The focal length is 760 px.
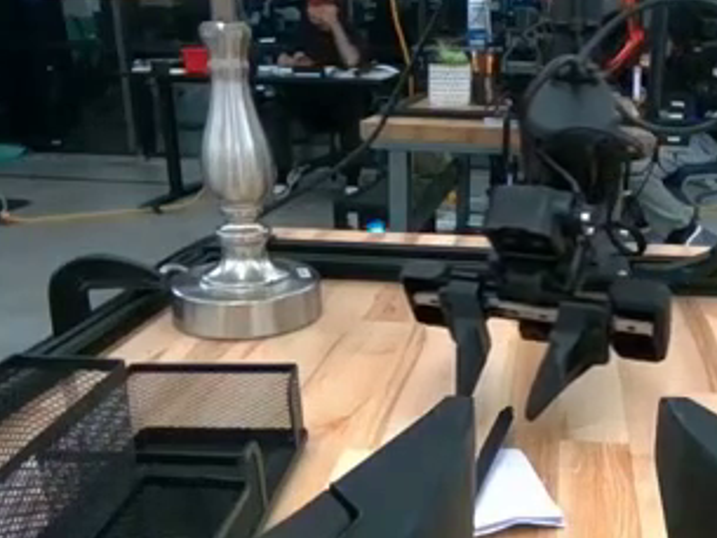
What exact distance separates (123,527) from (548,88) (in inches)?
14.26

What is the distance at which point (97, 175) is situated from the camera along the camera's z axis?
228.18 inches

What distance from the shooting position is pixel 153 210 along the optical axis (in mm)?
5125

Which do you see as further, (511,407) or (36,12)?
(36,12)

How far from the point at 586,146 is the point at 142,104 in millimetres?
5331

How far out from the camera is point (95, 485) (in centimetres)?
35.8

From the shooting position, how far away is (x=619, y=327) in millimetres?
480

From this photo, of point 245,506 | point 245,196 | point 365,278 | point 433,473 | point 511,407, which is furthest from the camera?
point 365,278

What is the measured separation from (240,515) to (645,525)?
203 mm

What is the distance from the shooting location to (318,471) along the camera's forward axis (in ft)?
1.476

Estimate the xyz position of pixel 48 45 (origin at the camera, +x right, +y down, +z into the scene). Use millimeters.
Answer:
(-1967, -1444, 5455)

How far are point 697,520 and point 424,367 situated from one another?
0.520 m

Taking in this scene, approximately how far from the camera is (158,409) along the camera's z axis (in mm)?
491

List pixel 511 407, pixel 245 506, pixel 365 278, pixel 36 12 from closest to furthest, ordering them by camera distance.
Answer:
pixel 245 506
pixel 511 407
pixel 365 278
pixel 36 12

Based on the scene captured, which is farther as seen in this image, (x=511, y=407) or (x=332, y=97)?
(x=332, y=97)

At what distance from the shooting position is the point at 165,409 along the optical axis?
490 millimetres

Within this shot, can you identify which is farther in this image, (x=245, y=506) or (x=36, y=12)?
(x=36, y=12)

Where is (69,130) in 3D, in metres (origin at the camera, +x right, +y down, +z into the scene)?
(-1.908, -0.930, 5.636)

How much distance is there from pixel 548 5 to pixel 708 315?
0.323 metres

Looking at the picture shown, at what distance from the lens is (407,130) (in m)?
2.371

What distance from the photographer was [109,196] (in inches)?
213.20

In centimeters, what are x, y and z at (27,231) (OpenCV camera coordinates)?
(-182.5, -20.3, 470.9)

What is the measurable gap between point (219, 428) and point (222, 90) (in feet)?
1.018
